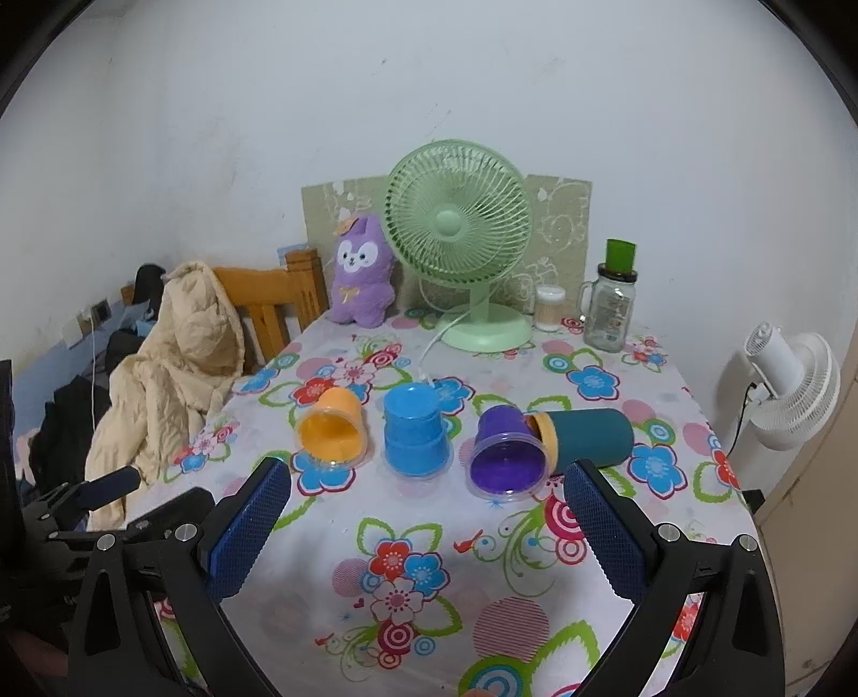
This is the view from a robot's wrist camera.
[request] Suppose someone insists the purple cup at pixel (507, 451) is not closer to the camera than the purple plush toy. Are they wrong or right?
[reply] wrong
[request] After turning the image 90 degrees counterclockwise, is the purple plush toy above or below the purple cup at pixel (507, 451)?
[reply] below
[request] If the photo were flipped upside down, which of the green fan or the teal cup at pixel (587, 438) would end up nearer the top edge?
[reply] the teal cup
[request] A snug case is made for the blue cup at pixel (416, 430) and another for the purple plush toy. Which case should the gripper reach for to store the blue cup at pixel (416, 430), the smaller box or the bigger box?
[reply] the smaller box
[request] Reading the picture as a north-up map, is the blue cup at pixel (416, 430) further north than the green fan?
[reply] no
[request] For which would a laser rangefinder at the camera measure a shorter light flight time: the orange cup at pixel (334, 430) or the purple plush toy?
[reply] the orange cup
